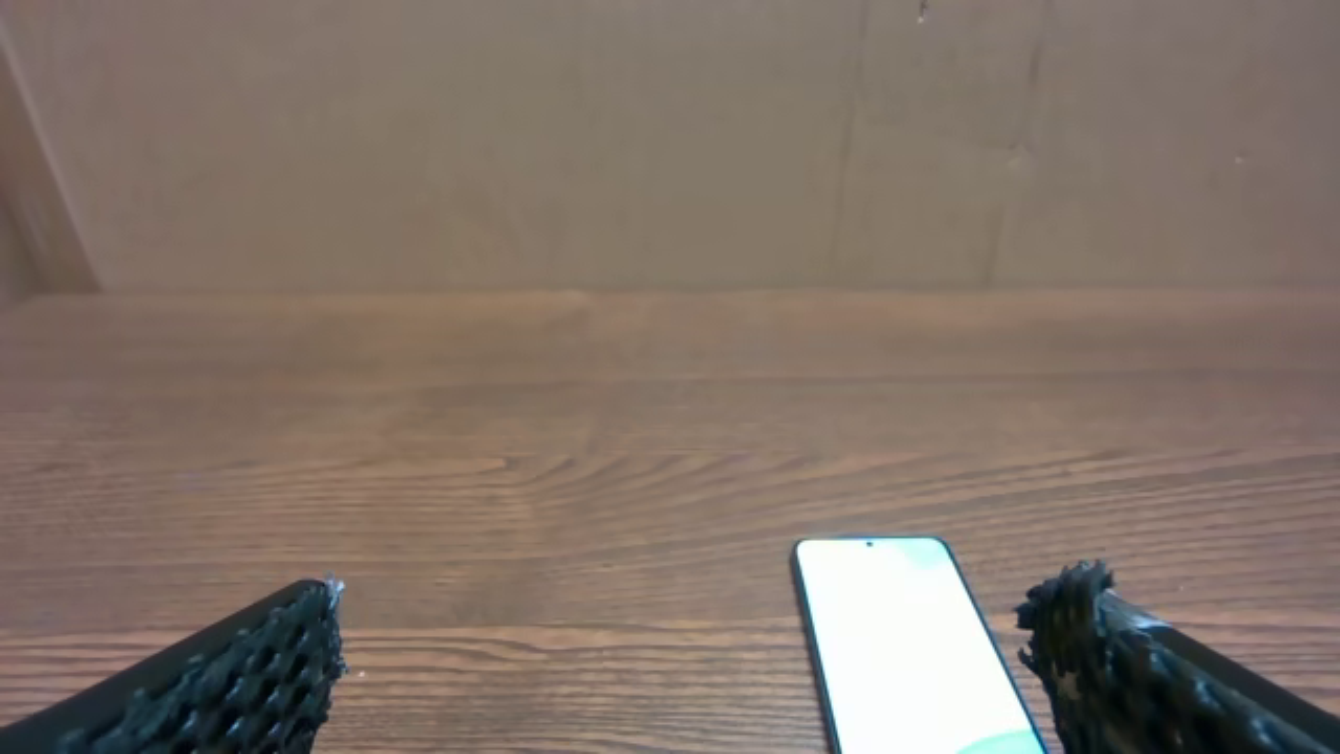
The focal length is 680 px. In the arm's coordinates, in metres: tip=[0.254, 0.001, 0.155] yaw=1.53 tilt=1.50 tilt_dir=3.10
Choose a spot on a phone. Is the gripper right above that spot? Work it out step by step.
Phone: at (918, 694)
Going straight down, the gripper lands: below the image
Offset right in the image ≈ 0.098 m
Offset up in the image ≈ 0.099 m
Image right, in the arm's axes = (cos(yaw), sin(yaw)) = (cos(1.53), sin(1.53)) = (0.041, 0.999)
Image up, in the arm's axes = (-sin(yaw), cos(yaw)) = (-0.999, 0.041)
Move = offset right × image right + offset up × image up = 0.098 × (0.041, 0.999) + 0.099 × (-0.999, 0.041) = (-0.095, 0.102) m
New position = tip + move = (0.254, 0.001) + (-0.095, 0.102) = (0.159, 0.103) m
Distance to move = √((-0.095)² + 0.102²) = 0.139 m
Lined up (within 0.02 m)? 0.139 ≥ 0.02, so no
